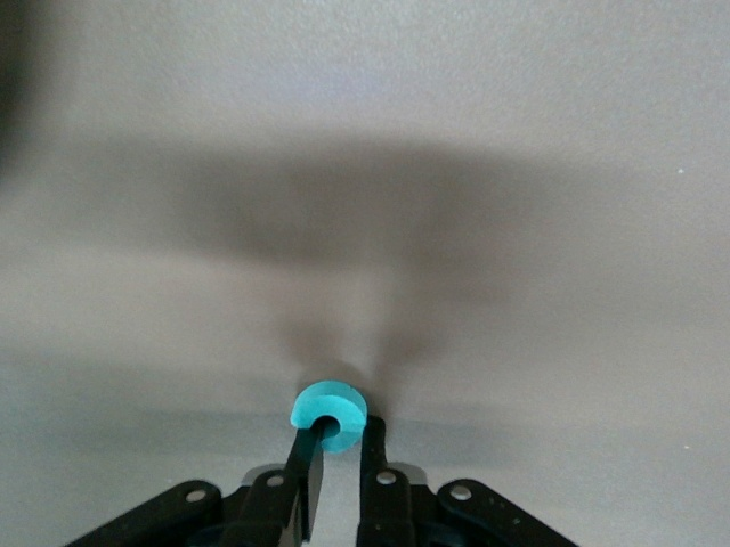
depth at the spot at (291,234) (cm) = 12.7
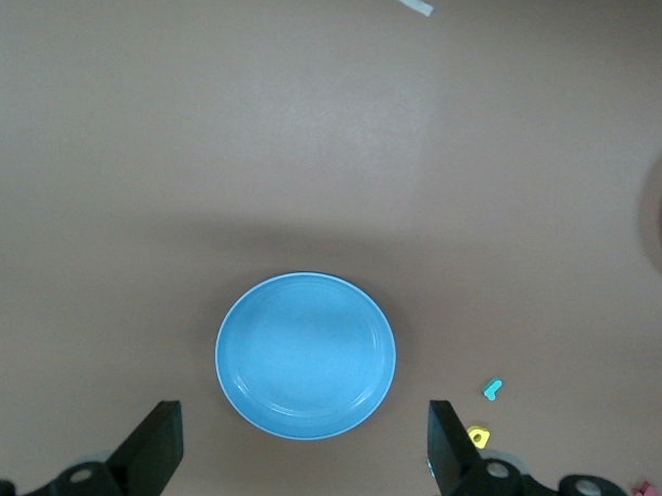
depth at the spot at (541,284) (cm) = 47.3
